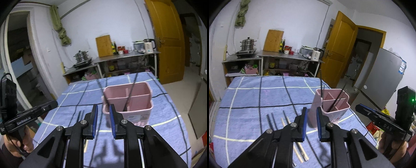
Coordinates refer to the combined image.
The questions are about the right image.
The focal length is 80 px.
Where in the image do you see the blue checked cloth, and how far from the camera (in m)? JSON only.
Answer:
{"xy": [260, 95], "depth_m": 0.358}

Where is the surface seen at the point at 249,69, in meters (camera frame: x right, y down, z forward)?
(-0.937, -0.294, 0.904)

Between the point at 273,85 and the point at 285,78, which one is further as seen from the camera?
the point at 285,78

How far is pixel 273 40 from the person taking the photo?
1.163 metres

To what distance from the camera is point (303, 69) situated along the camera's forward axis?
1677 millimetres

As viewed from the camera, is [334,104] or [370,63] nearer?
[334,104]

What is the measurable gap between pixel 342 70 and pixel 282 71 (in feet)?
5.106

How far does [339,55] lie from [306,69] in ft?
2.750

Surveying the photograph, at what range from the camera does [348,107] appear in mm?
306

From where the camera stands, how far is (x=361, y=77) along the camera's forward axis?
2576mm

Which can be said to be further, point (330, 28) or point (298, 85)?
point (330, 28)

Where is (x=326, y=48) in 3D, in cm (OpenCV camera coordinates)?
(30.2, -81.0, 141.9)

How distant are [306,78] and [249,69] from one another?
0.956 metres

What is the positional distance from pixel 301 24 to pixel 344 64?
4.683 feet

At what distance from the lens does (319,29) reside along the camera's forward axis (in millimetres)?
1428

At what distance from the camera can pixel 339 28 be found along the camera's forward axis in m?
1.221

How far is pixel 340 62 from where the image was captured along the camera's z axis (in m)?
1.805

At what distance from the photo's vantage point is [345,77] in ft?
11.362

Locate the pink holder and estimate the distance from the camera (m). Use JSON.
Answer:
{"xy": [330, 107], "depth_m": 0.310}
